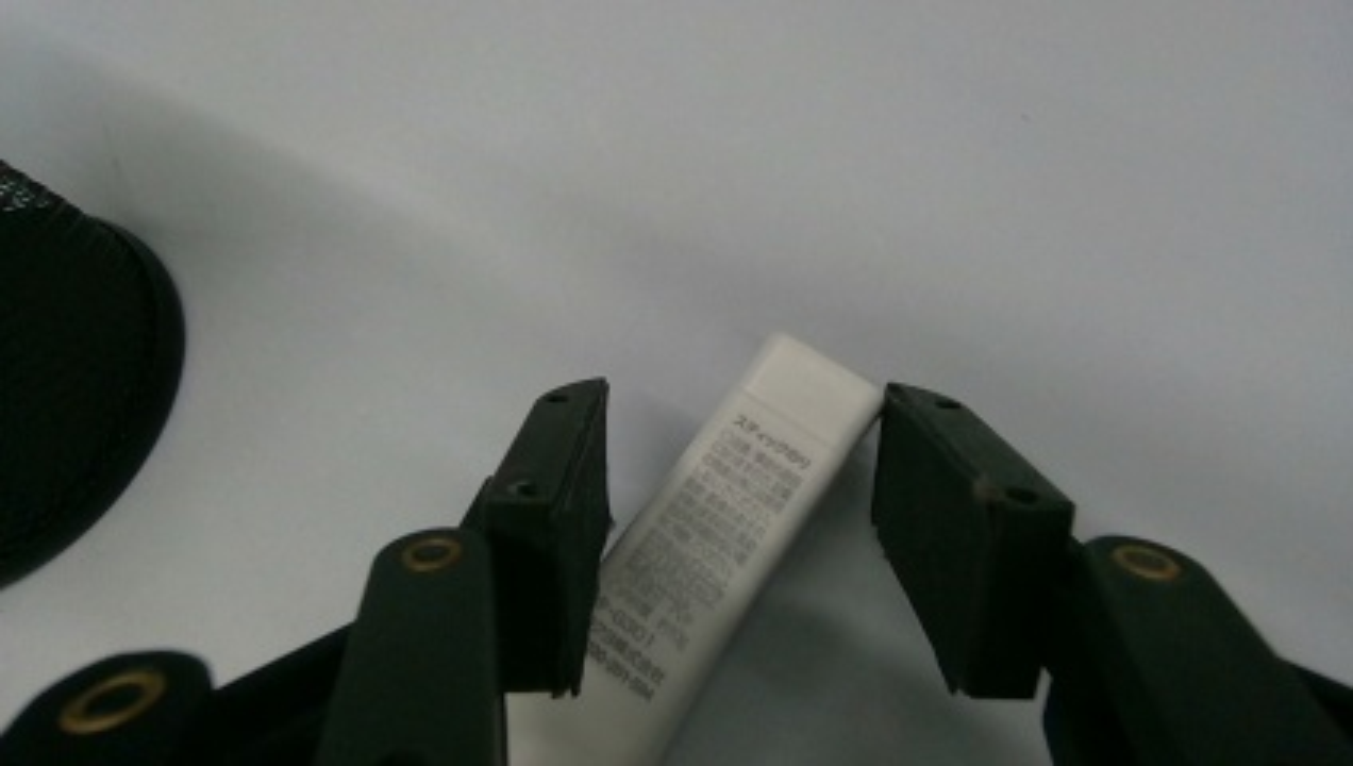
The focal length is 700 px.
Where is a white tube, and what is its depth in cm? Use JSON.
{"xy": [687, 566], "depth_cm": 9.2}
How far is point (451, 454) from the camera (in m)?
0.124
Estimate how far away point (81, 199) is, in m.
0.152
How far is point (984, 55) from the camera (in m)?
0.142
